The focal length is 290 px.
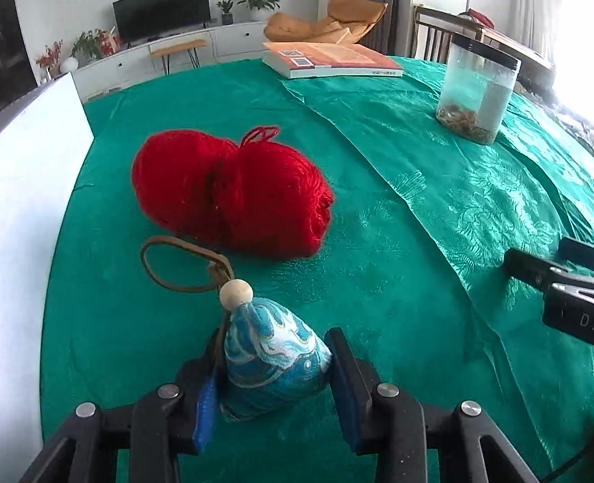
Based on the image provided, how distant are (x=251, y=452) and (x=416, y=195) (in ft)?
0.630

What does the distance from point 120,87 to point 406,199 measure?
2.854 metres

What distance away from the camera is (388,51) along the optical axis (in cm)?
208.0

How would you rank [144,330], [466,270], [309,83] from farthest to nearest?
1. [309,83]
2. [466,270]
3. [144,330]

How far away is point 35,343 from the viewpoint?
10.9 centimetres

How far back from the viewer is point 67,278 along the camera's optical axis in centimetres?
14.5

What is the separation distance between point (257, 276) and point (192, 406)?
0.291 ft

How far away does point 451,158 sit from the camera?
0.240m

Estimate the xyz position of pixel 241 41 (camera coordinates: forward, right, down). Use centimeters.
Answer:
(214.0, -46.4, -186.3)

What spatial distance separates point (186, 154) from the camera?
0.135 m

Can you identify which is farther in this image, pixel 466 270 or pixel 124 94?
pixel 124 94

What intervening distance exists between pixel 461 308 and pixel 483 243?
0.062m

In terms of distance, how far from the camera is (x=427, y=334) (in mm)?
128

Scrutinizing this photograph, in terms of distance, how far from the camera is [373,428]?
6.2cm

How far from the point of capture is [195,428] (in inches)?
2.31

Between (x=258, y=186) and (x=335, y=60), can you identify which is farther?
(x=335, y=60)

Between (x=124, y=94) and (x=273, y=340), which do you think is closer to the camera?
(x=273, y=340)

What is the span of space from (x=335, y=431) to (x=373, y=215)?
0.131m

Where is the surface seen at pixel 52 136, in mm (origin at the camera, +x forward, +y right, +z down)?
(173, -216, -102)

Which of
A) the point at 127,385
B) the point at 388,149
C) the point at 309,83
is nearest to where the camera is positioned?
the point at 127,385

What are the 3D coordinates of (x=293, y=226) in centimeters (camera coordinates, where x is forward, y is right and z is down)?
(12.6, -0.1, -0.7)

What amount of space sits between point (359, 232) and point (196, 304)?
4.04 inches

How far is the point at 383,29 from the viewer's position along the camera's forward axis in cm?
194.4
